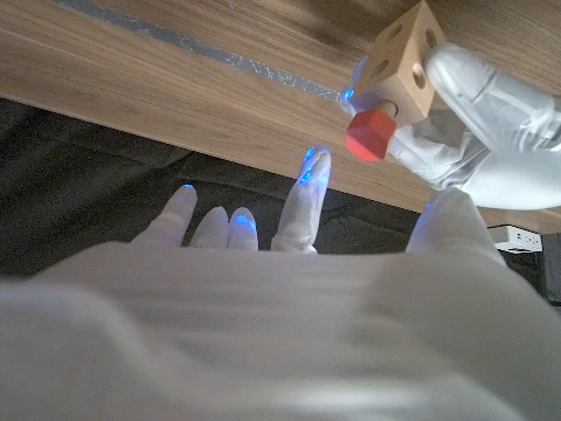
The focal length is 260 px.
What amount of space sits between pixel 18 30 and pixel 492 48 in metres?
0.56

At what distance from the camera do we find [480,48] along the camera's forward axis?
30.4cm

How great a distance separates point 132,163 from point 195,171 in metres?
0.12

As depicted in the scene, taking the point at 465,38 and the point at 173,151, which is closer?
the point at 465,38

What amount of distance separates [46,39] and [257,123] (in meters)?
0.30

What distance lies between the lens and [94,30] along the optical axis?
303 mm

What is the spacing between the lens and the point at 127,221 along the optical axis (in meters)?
0.48

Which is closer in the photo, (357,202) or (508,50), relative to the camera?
(508,50)

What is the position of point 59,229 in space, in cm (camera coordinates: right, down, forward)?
(-40.5, 3.3, 44.0)

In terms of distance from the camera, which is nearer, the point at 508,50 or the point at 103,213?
the point at 508,50

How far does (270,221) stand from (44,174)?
436 millimetres

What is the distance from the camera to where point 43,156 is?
44.3 centimetres

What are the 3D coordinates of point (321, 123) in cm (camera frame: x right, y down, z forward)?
(6.4, -12.9, 43.0)

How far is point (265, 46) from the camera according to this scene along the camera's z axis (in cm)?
31.2

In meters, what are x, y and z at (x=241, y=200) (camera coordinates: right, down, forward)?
(-0.088, -0.019, 0.558)

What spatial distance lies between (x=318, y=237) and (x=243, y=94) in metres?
0.35

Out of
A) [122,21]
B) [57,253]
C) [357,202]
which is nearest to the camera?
[122,21]

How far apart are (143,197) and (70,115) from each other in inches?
7.24

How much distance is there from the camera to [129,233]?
47.8 cm

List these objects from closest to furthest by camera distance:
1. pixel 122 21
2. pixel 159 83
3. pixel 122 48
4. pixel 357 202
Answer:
pixel 122 21
pixel 122 48
pixel 159 83
pixel 357 202

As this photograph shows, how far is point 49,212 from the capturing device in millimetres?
438

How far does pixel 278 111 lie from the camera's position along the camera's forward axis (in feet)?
1.35

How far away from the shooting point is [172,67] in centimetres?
34.5
